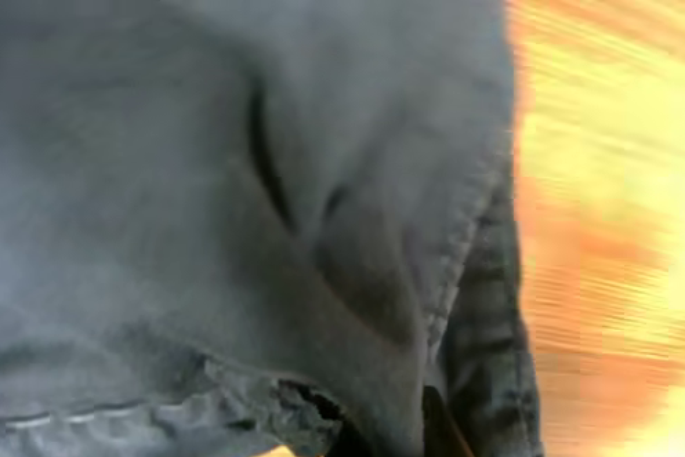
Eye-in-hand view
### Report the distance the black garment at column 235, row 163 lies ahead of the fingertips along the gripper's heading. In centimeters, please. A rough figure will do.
10 cm

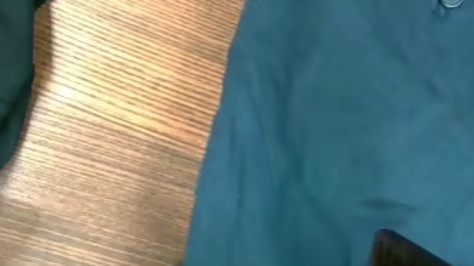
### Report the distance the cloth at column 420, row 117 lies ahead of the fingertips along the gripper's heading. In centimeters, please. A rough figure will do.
15 cm

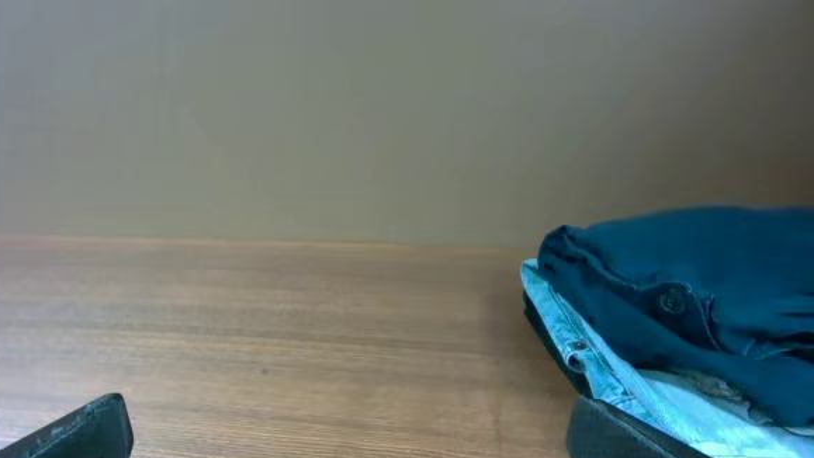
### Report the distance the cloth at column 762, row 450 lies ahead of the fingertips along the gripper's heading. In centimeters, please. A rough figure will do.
10 cm

